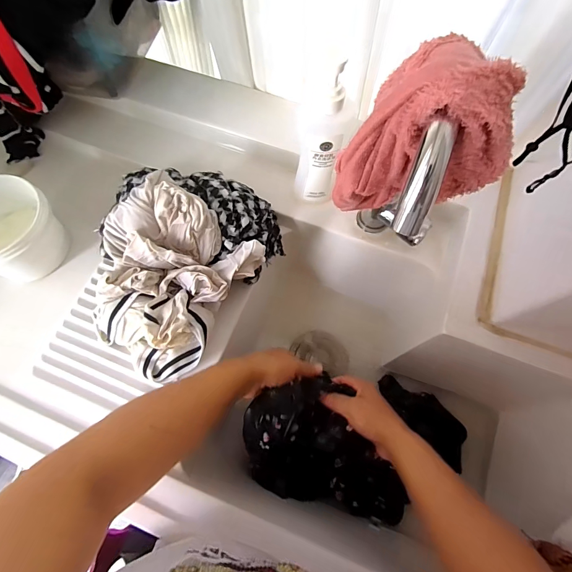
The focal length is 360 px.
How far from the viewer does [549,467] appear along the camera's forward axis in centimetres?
47.8

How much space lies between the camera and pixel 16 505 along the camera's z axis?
25.5cm

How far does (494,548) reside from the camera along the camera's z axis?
0.33 meters

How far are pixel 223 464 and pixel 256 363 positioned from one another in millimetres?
202

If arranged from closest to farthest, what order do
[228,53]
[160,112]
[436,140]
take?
1. [436,140]
2. [228,53]
3. [160,112]

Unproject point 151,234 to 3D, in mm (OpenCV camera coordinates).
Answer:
(-163, -64, 425)

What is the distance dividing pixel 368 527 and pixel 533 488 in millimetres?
225

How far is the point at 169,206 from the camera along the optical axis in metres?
0.41

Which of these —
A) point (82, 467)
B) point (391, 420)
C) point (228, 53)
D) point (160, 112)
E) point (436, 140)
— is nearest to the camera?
point (436, 140)

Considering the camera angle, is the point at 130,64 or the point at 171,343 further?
the point at 130,64

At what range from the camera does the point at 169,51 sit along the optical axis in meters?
0.63

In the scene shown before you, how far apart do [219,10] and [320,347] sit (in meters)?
0.53

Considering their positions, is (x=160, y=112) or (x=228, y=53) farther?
(x=160, y=112)

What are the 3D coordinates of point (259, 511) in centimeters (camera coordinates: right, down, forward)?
(-3.7, 30.5, 50.8)

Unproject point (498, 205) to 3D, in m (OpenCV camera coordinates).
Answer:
(0.304, -0.117, 0.517)

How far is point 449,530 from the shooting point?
36.1 cm

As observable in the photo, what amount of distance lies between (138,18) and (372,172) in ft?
1.72

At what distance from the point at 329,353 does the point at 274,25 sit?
1.670ft

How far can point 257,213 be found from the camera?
19.46 inches

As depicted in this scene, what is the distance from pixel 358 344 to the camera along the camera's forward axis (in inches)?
25.37

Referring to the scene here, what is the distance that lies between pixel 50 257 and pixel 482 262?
588 millimetres

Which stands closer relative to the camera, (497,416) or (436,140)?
(436,140)

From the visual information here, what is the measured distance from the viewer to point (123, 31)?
51.5 cm
